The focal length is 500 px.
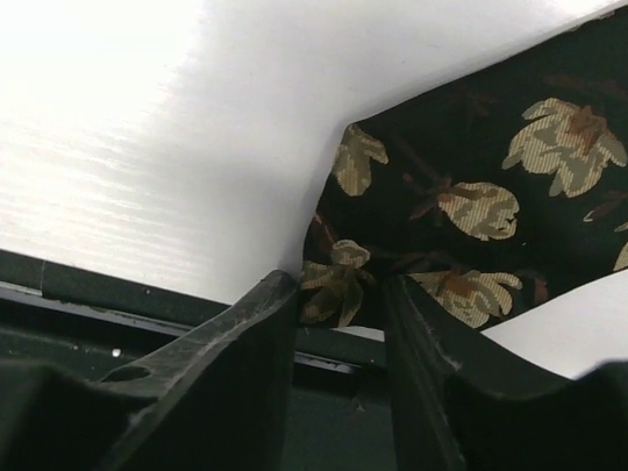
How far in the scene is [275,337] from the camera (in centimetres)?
11.6

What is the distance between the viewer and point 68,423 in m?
0.039

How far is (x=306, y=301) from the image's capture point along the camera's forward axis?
15.1 centimetres

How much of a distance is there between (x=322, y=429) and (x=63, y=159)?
0.124m

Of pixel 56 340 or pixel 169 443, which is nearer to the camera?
pixel 169 443

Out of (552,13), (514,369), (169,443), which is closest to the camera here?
(169,443)

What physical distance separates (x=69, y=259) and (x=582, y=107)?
0.146 meters

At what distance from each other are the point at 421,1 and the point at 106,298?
0.122 metres

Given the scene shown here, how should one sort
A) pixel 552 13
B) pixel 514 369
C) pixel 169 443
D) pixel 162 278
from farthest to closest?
pixel 162 278 → pixel 552 13 → pixel 514 369 → pixel 169 443

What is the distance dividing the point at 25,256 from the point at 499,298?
0.458 feet

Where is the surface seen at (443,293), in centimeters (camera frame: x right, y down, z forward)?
(3.9, 1.7, 14.9)

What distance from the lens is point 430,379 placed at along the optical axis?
82 mm

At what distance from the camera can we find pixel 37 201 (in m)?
0.139

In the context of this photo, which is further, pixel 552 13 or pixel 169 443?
pixel 552 13

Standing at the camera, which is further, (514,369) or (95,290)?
(95,290)

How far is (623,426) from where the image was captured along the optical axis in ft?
0.104

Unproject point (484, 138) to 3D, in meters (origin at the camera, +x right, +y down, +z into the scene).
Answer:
(0.044, -0.025, 0.125)

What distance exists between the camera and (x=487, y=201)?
13.2 centimetres

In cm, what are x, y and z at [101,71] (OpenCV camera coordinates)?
(-5.1, -3.9, 12.2)

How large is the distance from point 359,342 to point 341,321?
0.015 meters

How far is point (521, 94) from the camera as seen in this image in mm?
121

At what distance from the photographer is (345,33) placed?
0.391 ft

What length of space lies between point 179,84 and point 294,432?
12.6 cm
